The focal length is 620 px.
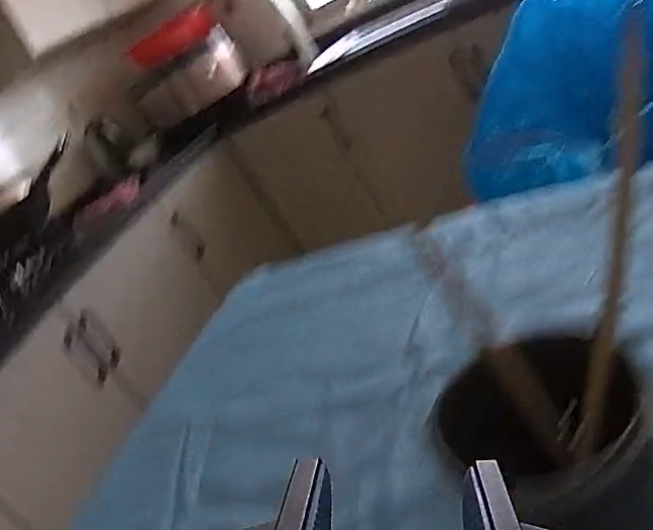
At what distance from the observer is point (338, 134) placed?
5.345 ft

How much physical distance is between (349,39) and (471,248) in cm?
135.3

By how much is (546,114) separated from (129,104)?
1839 mm

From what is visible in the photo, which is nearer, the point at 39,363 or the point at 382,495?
the point at 382,495

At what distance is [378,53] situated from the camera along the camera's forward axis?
145.3 centimetres

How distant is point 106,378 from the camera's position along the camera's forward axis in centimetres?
124.3

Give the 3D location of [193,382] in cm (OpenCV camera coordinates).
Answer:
(-13.0, 11.1, 58.1)

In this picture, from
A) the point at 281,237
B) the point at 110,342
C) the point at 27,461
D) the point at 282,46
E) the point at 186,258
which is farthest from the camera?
the point at 282,46

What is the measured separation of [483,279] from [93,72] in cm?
202.2

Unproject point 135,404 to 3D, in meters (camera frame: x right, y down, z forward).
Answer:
(-0.421, 0.296, 1.286)

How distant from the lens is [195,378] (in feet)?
1.927

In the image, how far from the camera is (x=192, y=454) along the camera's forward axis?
0.478 metres

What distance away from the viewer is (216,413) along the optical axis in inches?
20.15

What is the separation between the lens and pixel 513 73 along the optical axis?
2.296 ft

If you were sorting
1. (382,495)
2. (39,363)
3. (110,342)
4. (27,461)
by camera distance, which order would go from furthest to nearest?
1. (110,342)
2. (39,363)
3. (27,461)
4. (382,495)

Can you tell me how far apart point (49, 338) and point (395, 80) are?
99.3cm

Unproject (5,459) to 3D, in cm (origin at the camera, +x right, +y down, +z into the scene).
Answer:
(-60.3, 34.3, 99.7)

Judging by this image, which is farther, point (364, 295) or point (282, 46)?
point (282, 46)

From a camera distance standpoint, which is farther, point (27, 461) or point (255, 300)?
point (27, 461)

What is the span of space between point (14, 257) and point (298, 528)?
4.833ft

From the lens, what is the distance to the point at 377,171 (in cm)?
165.2

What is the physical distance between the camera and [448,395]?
0.226 m

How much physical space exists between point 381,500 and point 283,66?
185.9cm
